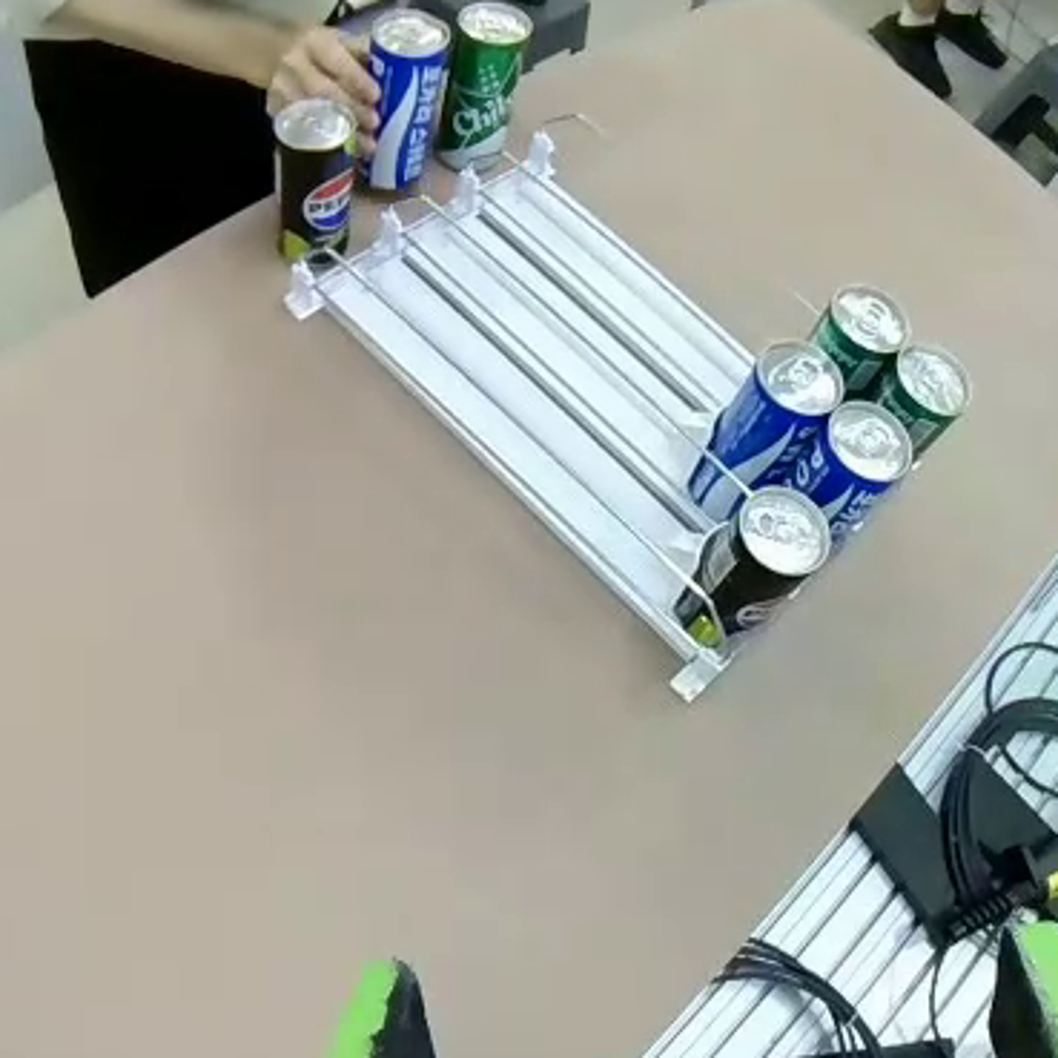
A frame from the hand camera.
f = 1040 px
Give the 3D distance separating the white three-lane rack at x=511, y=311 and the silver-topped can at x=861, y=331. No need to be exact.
247 mm
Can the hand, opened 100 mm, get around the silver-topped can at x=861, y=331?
yes
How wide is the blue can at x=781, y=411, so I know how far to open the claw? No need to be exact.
48 mm
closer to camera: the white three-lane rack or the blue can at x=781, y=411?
the blue can
